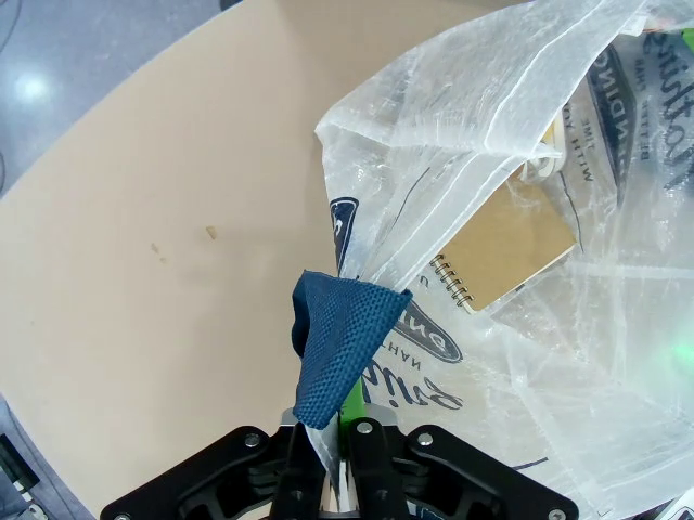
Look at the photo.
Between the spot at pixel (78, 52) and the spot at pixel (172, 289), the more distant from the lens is the spot at pixel (78, 52).
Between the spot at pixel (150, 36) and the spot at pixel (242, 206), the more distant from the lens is the spot at pixel (150, 36).
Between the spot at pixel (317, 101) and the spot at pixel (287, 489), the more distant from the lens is the spot at pixel (317, 101).
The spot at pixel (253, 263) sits 35 centimetres from the camera.
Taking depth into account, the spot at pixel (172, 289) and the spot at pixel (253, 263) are 8 centimetres apart.
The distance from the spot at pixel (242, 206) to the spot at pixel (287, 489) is 30 centimetres.
